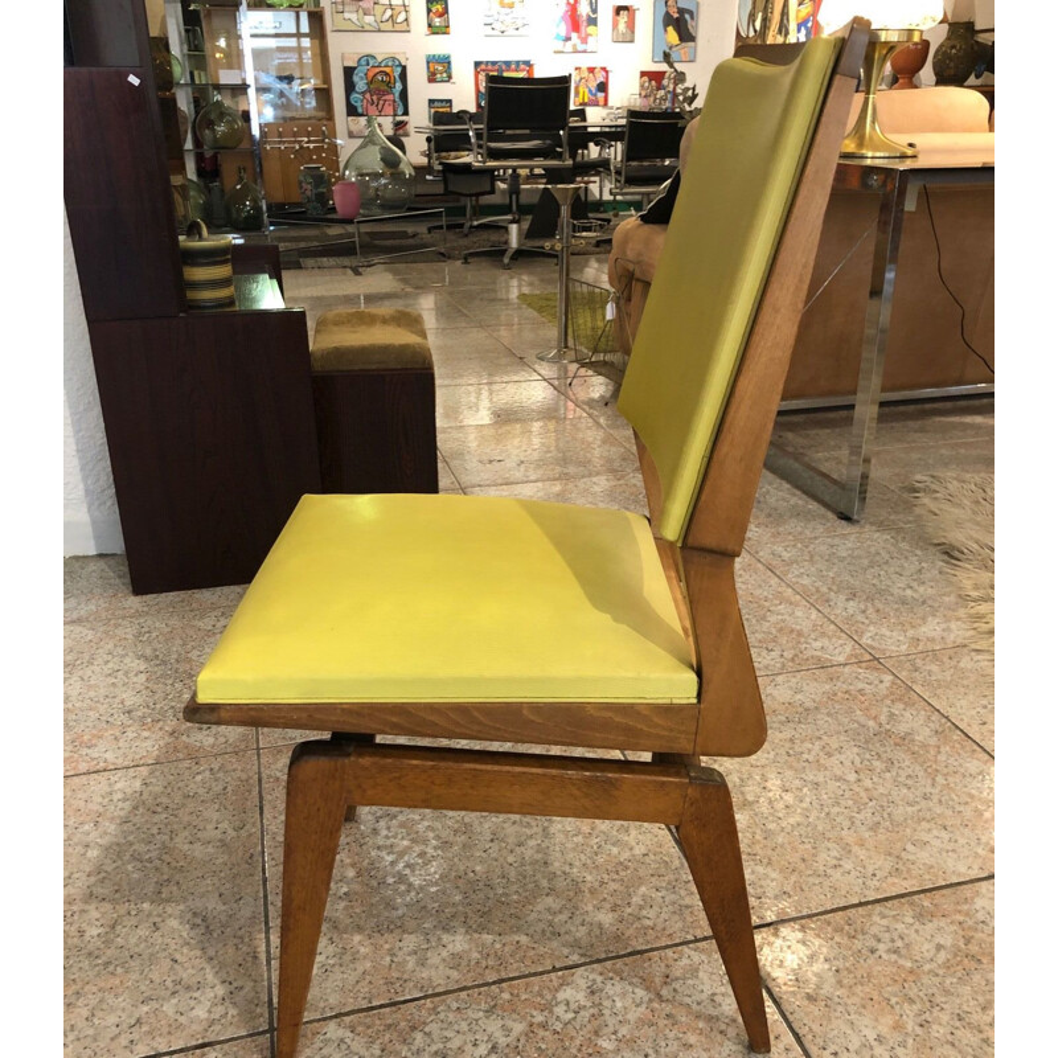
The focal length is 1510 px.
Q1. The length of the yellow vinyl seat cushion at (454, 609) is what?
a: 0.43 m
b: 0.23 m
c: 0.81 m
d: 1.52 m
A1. a

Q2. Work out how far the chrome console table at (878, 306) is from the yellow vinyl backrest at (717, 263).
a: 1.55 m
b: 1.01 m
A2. b

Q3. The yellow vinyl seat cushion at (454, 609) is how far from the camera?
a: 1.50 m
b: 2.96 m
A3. a

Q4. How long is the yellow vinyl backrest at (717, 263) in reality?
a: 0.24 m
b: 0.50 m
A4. b

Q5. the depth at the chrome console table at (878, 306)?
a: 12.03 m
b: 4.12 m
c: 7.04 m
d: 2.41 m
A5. d

